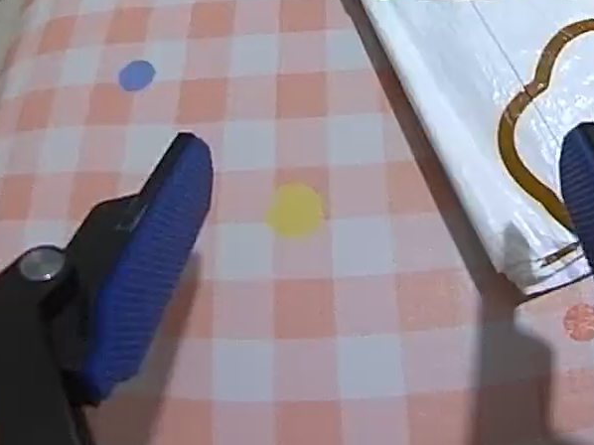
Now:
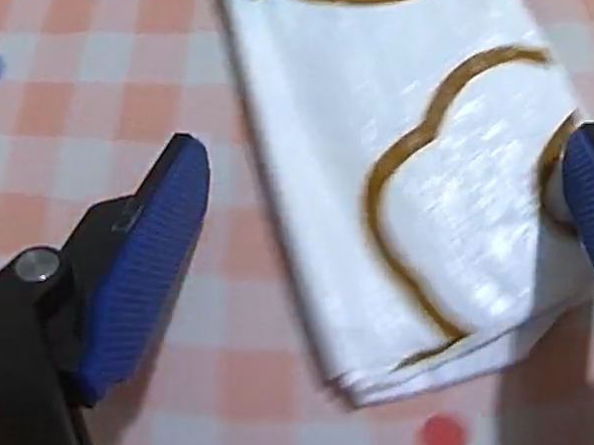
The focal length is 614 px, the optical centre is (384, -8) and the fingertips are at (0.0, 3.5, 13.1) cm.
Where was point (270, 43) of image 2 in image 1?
[404, 30]
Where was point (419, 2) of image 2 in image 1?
out of view
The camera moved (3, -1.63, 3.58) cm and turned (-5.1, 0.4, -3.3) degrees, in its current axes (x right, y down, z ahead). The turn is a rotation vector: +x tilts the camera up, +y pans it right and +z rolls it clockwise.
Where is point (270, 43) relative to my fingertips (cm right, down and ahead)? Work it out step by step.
Same point in image 1: (404, 30)
Lens distortion: small
Without the rotation = (404, 30) rotated by (5.1, -0.4, 3.3) degrees = (399, -24)
Parallax in x = 399 - 270 = 129 px
Pixels from centre = 399 - 384 = 15 px
Depth = (focal length * move right - pixels from centre * move ahead) / parallax = (614 * 3 - 15 * 3.58) / 129 = (1842 - 53.7) / 129 = 1788.3 / 129 = 13.9 cm
Right of the camera = (x - centre x) * depth / focal length = (270 - 384) * 13.9 / 614 = -2.6 cm
Down from the camera = (y - centre y) * depth / focal length = (43 - (-8)) * 13.9 / 614 = 1.2 cm
From the fingertips = (right, down, depth) - fingertips = (-2.6, 1.2, 13.9) - (0.0, 3.5, 13.1) = (-2.6, -2.3, 0.8) cm
Between the fingers? no
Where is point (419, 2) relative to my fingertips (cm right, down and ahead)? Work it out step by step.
Same point in image 1: out of view, so can't triangulate
Depth ~ 14.0 cm
Right of the camera = (x - centre x) * depth / focal length = (419 - 384) * 14.0 / 614 = 0.8 cm
Down from the camera = (y - centre y) * depth / focal length = (2 - (-8)) * 14.0 / 614 = 0.2 cm
From the fingertips = (right, down, depth) - fingertips = (0.8, 0.2, 14.0) - (0.0, 3.5, 13.1) = (0.8, -3.3, 0.9) cm
Between the fingers? no
